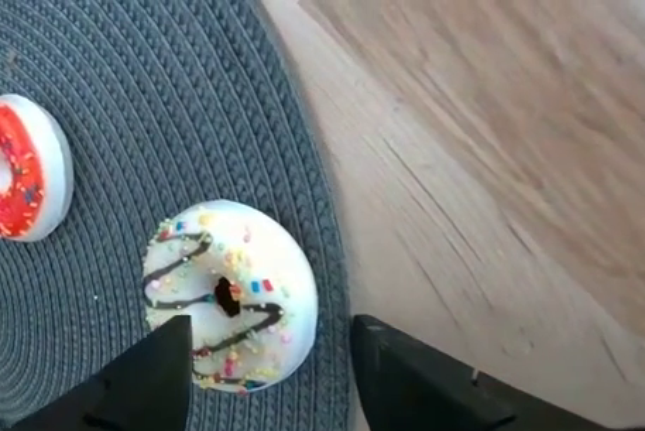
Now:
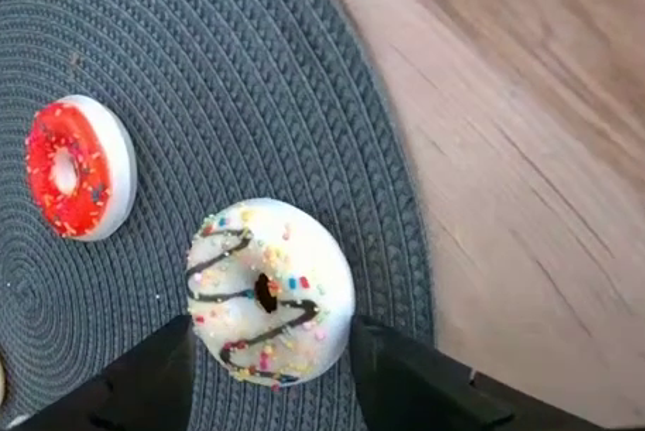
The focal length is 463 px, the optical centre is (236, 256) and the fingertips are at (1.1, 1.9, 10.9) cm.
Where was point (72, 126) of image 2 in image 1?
[5, 126]
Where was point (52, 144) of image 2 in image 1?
out of view
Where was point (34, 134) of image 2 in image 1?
out of view
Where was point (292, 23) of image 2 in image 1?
[218, 29]
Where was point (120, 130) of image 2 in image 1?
[55, 131]
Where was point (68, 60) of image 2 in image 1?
[6, 57]
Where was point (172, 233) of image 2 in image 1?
[109, 235]
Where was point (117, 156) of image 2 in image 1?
[51, 156]
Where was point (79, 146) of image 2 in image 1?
[12, 146]
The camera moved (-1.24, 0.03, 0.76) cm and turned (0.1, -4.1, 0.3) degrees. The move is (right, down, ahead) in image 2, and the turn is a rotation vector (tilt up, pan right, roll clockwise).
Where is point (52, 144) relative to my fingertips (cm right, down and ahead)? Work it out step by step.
Match in image 1: out of view, so can't triangulate
Estimated depth ≈ 15.5 cm
Right of the camera = (x - centre x) * depth / focal length = (52 - 236) * 15.5 / 463 = -6.2 cm
Down from the camera = (y - centre y) * depth / focal length = (144 - 256) * 15.5 / 463 = -3.7 cm
From the fingertips = (right, down, depth) - fingertips = (-6.2, -3.7, 15.5) - (1.1, 1.9, 10.9) = (-7.3, -5.6, 4.6) cm
Is that point where the fingertips would close? no
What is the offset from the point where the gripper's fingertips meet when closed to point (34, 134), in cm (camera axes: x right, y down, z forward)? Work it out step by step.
Match in image 1: out of view, so can't triangulate
Estimated depth ≈ 15.6 cm
Right of the camera = (x - centre x) * depth / focal length = (34 - 236) * 15.6 / 463 = -6.8 cm
Down from the camera = (y - centre y) * depth / focal length = (134 - 256) * 15.6 / 463 = -4.1 cm
From the fingertips = (right, down, depth) - fingertips = (-6.8, -4.1, 15.6) - (1.1, 1.9, 10.9) = (-7.9, -6.0, 4.7) cm
Is that point where the fingertips would close? no
